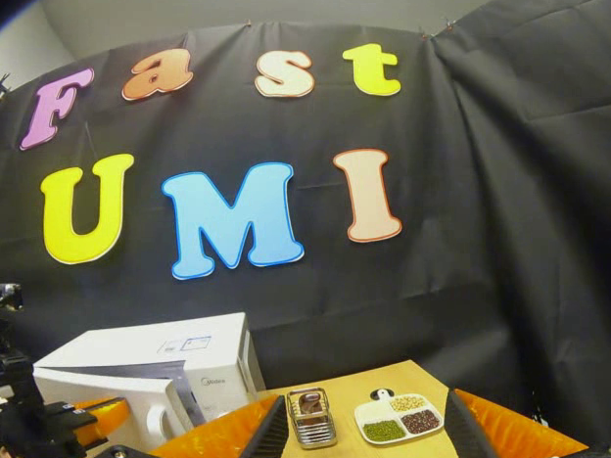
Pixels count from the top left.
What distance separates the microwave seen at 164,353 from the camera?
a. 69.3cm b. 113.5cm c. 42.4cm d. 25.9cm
c
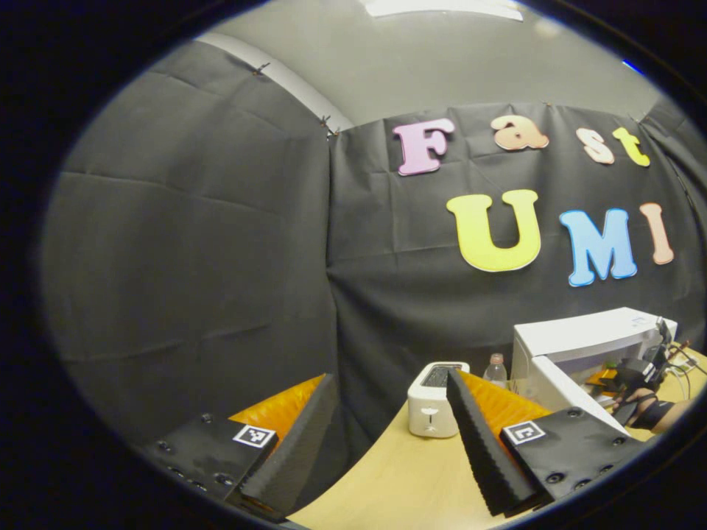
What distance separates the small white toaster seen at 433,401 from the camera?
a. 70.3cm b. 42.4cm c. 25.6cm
b
